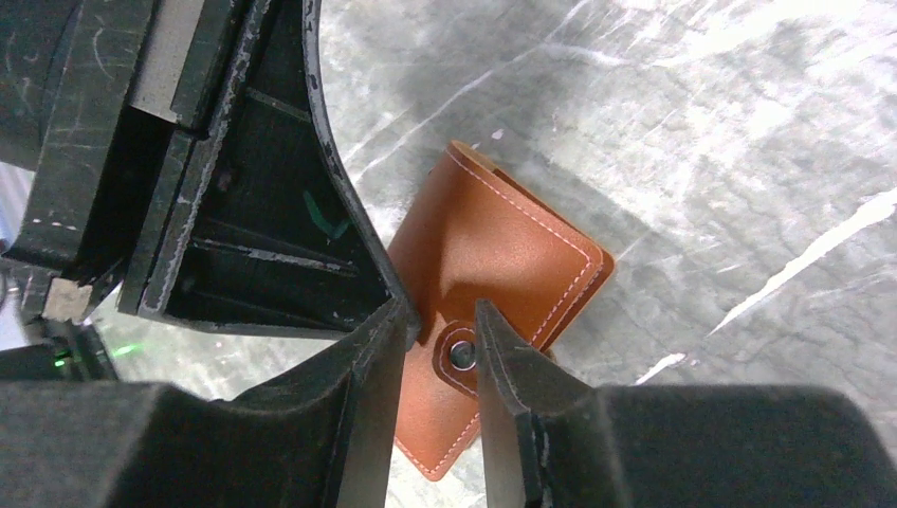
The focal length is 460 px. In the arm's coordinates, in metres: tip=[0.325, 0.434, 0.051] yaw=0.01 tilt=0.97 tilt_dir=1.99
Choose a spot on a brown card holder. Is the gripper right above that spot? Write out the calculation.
Brown card holder: pixel (483, 243)
Where the gripper would land: (454, 306)
Error right in the image ≈ 0.012 m
Error up in the image ≈ 0.022 m
Image right, in the arm's axes = (cos(yaw), sin(yaw)) = (cos(0.01), sin(0.01)) = (1.000, 0.010)
Image up, in the arm's axes = (-sin(yaw), cos(yaw)) = (-0.010, 1.000)
Move = error right × image right + error up × image up = 0.012 × (1.000, 0.010) + 0.022 × (-0.010, 1.000) = (0.012, 0.022) m
Target = tip + move = (0.325, 0.434) + (0.012, 0.022) = (0.337, 0.456) m
Length of the move = √(0.012² + 0.022²) = 0.025 m
Lined up (within 0.02 m)? 0.025 ≥ 0.02, so no
